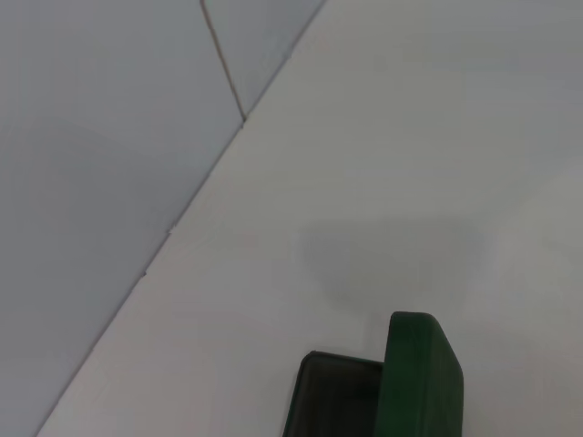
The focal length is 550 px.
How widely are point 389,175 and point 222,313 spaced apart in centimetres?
13.7

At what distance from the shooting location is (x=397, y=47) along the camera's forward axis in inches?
16.90

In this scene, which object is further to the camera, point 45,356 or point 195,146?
point 195,146

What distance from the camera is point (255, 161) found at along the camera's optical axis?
1.272 ft

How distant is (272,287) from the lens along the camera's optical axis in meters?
0.324

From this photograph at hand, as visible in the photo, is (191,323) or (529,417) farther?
(191,323)

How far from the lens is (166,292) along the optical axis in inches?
13.24

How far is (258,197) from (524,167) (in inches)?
6.54

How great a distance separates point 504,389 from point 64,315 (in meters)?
0.226

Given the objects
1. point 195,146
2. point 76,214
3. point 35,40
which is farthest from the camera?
point 195,146

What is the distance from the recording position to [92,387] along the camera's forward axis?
308 millimetres

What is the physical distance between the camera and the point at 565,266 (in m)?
0.296

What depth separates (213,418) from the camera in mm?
285

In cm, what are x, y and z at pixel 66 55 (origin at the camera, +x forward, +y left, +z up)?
(25.7, 10.0, 7.6)

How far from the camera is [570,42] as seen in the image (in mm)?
395

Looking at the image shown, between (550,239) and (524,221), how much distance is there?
17mm

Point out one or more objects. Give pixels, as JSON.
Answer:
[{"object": "case", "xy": [422, 378]}]

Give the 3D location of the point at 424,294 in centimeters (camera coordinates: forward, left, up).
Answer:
(30.2, -7.5, -4.0)
